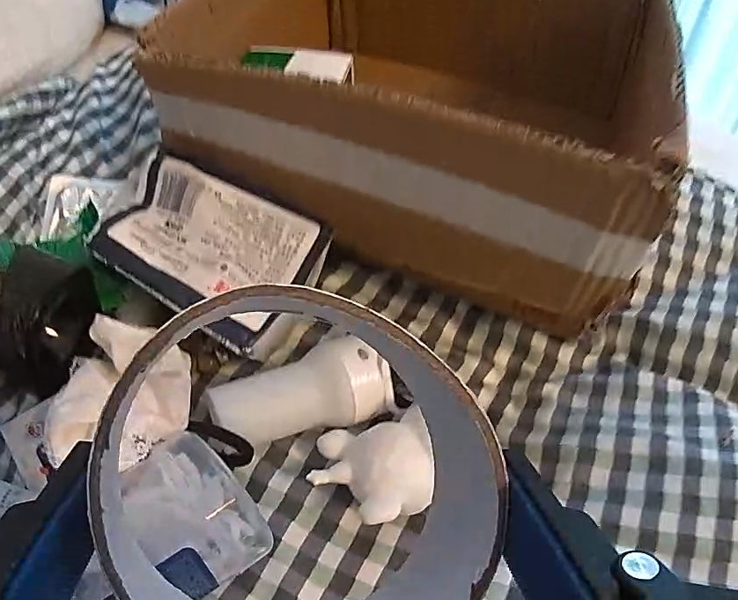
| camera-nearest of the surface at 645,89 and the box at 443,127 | box at 443,127 |
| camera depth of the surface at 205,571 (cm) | 17.7 |
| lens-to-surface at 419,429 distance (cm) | 23.7 |
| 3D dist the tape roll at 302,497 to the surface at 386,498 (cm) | 3.7 |
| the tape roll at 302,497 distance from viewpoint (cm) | 22.9 |
